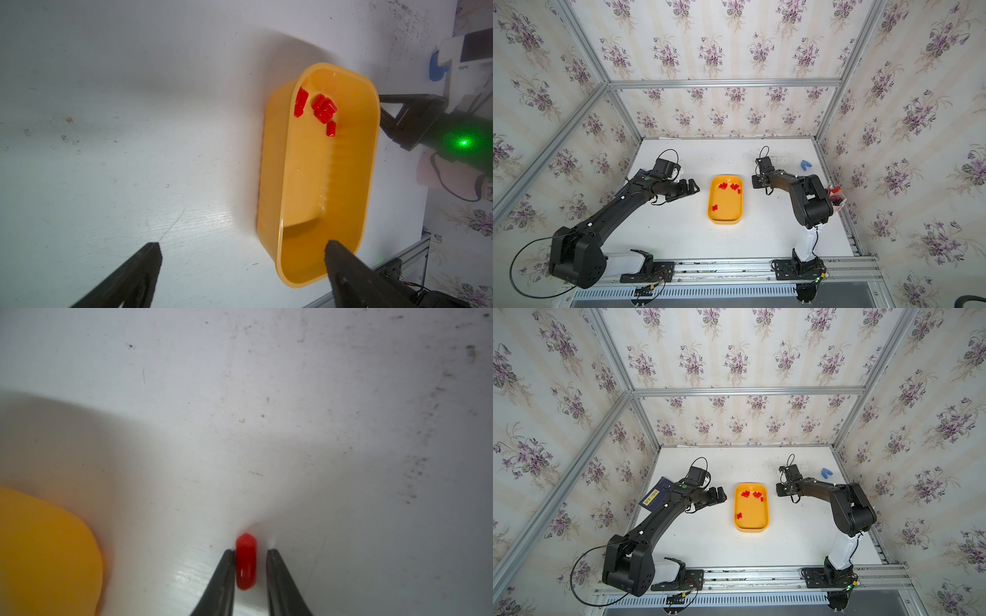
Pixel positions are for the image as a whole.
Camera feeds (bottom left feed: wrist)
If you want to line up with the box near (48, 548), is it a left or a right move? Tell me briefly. In the photo, the box near (48, 548) is found to the left of the gripper.
